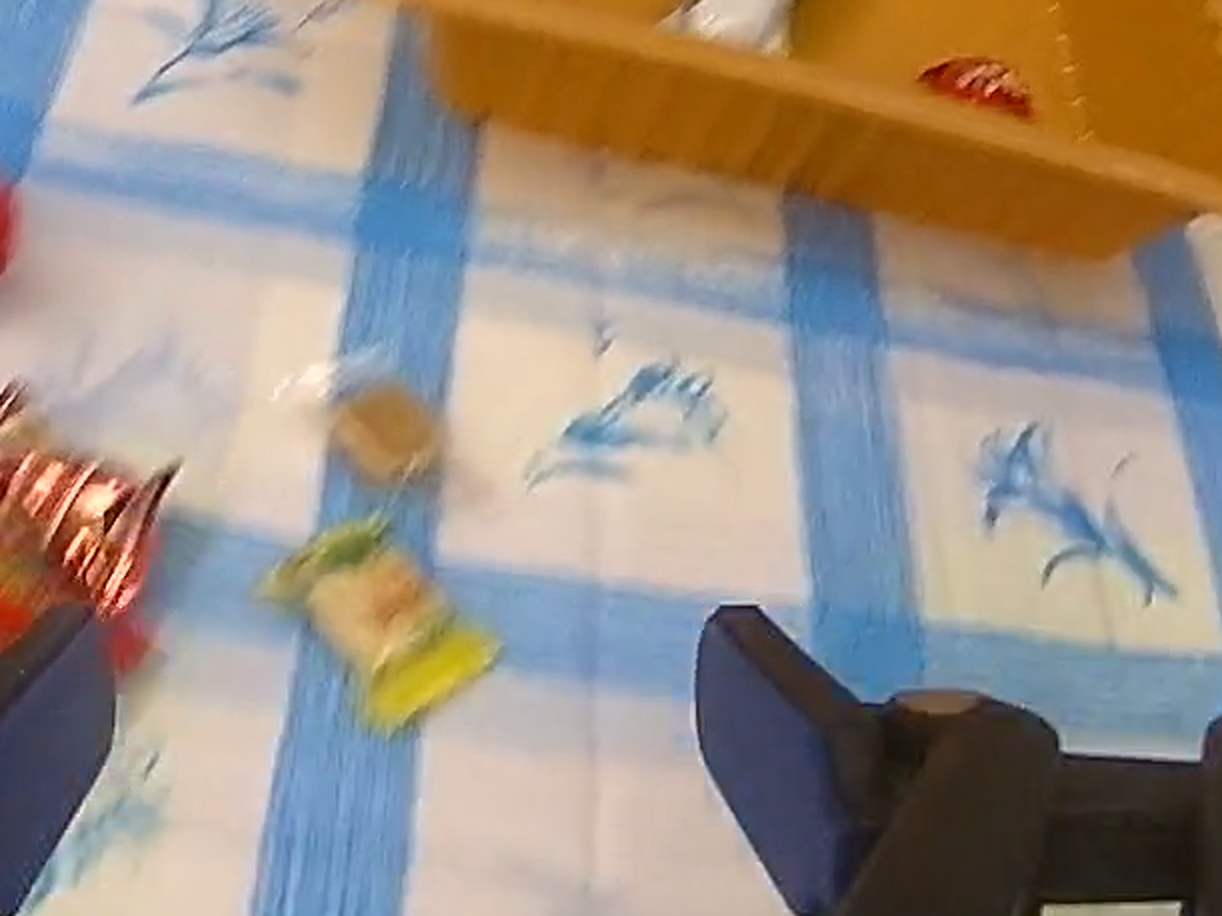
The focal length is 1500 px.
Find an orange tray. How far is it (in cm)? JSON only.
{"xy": [1177, 9], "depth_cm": 43.7}
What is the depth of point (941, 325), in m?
0.399
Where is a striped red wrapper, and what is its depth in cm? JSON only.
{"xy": [29, 535], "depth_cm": 29.7}
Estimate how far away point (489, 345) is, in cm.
36.7
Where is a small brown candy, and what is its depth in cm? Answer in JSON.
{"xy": [377, 425], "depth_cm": 33.3}
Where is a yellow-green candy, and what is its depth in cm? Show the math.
Pixel: (377, 619)
Edge pixels: (316, 535), (445, 701)
Size in pixels = sqrt((445 - 316)^2 + (701 - 535)^2) = 210 px
Real size ≈ 4.5 cm
Distance = focal length * real size / size in pixels = 1500 * 4.5 / 210 = 32.1 cm
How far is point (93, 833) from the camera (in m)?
0.269
